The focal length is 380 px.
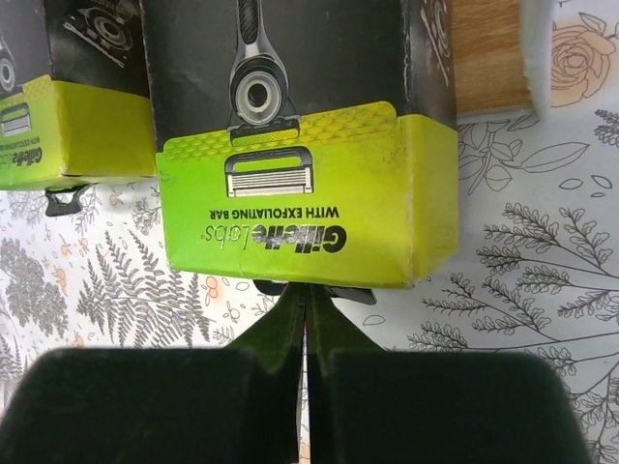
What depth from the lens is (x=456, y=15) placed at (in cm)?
13.1

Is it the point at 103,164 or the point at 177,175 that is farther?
the point at 103,164

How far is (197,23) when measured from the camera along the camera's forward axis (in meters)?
0.12

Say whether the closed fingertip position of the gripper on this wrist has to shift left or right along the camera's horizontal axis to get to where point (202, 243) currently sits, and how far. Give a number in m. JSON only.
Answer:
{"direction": "left", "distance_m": 0.037}

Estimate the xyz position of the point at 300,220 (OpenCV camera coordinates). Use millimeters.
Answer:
(-3, -5, 115)

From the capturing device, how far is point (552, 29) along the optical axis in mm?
128

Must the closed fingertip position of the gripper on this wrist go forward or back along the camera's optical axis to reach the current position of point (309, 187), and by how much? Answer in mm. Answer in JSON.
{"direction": "back", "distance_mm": 38}

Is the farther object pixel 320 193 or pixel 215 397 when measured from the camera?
pixel 320 193

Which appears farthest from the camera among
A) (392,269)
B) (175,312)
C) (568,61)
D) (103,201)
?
(103,201)

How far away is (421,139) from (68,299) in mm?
339

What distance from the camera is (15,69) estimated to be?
0.19 m

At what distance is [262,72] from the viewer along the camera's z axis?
11.3cm

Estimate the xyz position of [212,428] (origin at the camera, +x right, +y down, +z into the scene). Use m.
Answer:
(-0.008, 0.015, 0.030)

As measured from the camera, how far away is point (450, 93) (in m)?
0.12

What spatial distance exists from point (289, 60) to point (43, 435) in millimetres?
103

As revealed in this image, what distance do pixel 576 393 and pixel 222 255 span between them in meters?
0.14

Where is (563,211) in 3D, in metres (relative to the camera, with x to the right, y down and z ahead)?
(0.090, -0.009, 0.134)

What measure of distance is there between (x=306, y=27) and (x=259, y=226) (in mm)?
59

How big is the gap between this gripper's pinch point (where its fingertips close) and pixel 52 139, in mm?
141

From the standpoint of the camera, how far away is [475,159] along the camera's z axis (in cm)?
14.6

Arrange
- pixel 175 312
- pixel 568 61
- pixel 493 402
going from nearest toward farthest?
pixel 493 402, pixel 568 61, pixel 175 312

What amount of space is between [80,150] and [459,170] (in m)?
0.17

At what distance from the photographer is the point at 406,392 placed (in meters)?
0.03

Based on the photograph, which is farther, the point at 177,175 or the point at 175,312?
the point at 175,312

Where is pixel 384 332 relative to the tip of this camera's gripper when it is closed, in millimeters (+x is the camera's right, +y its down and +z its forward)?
(36, 25, 27)

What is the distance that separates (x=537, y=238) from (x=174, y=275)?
20.5 centimetres

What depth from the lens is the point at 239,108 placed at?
0.391 ft
